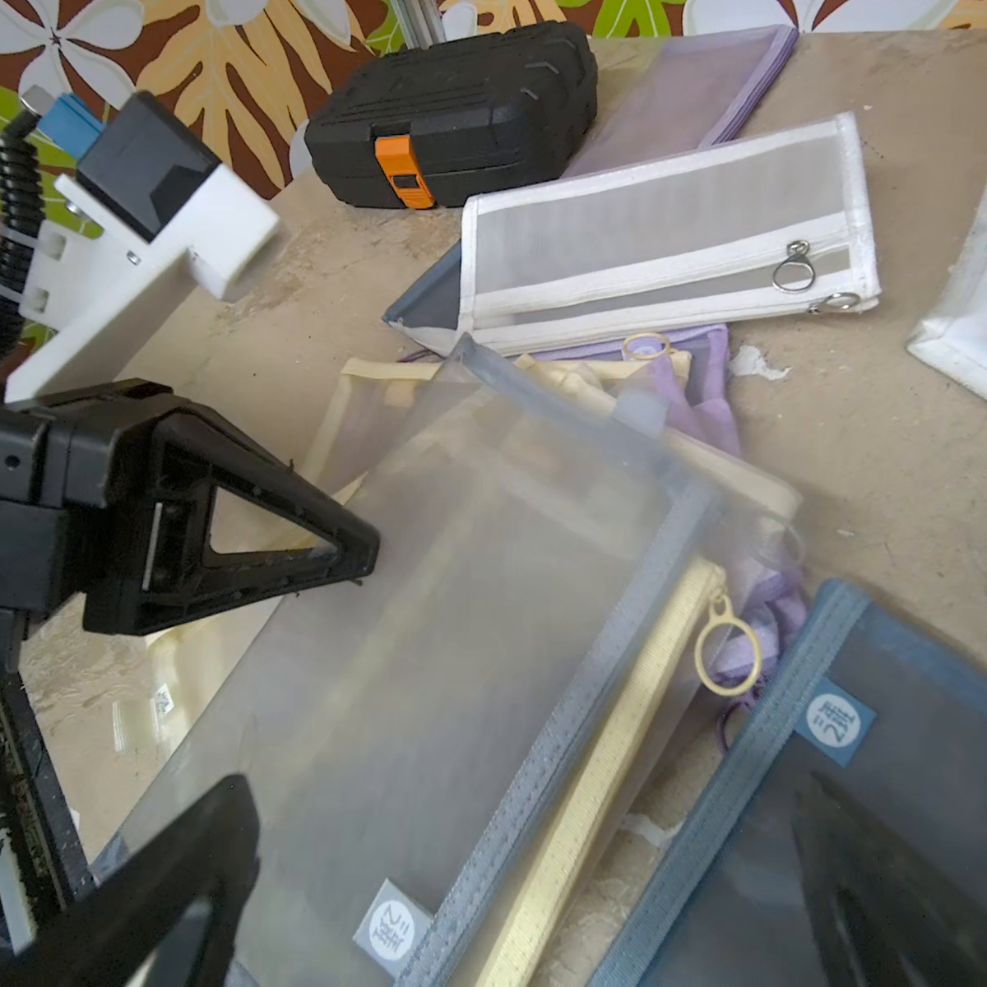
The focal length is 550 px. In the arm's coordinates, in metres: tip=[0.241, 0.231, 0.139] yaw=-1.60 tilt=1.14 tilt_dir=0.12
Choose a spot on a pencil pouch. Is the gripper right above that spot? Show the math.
Pencil pouch: pixel (461, 616)
Spot straight below the gripper: (634, 879)
Offset right in the picture ≈ -0.054 m
Offset up in the picture ≈ 0.080 m
Picture right, in the arm's axes = (cos(yaw), sin(yaw)) = (cos(-1.60), sin(-1.60)) = (-0.029, -1.000)
Picture up, in the arm's axes = (-sin(yaw), cos(yaw)) = (1.000, -0.029)
Move = offset right × picture right + offset up × picture up = -0.054 × (-0.029, -1.000) + 0.080 × (1.000, -0.029) = (0.082, 0.052) m
Goal = tip + move = (0.241, 0.231) + (0.082, 0.052) = (0.323, 0.283) m
Distance to move = √(0.082² + 0.052²) = 0.097 m
Lined up (within 0.02 m)? 0.097 ≥ 0.02, so no
